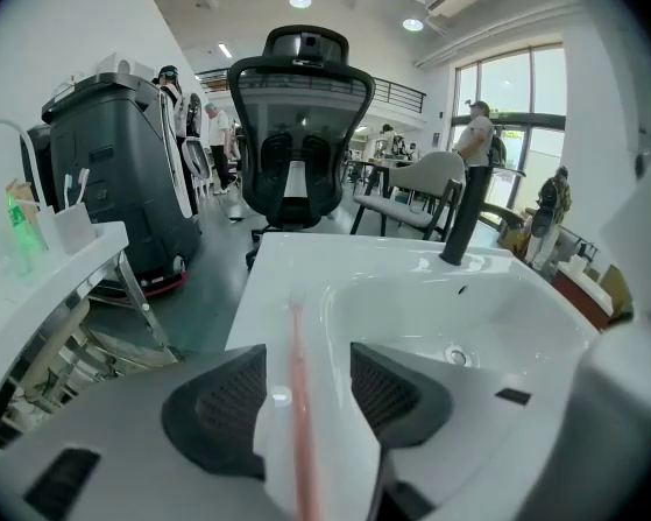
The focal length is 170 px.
Along the camera's viewing axis, pixel (426,131) is 4.008 metres out.
The camera is separated from pixel (363,283) by 0.226 metres.
Comparing how far pixel (365,132) and pixel (182,290) are from the camera, the farther is pixel (365,132).
The vector from pixel (256,175) to pixel (365,132) has a length of 4.924 metres.
Along the camera's viewing axis, pixel (256,175) is 0.695 metres out.
From the viewpoint of this photo, pixel (304,265) is 0.238 metres away.
The distance from the camera to pixel (241,233) is 1.347 metres.
